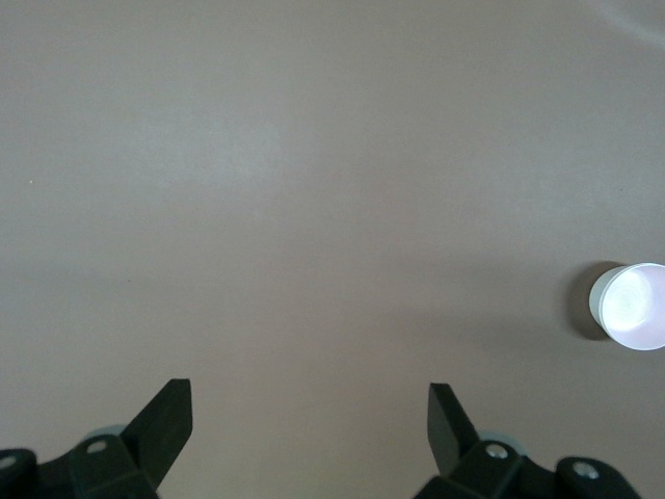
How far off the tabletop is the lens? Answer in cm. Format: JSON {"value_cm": 59.3}
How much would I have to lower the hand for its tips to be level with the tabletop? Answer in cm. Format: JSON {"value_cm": 43.7}
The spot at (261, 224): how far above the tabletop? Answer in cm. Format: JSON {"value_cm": 0.0}
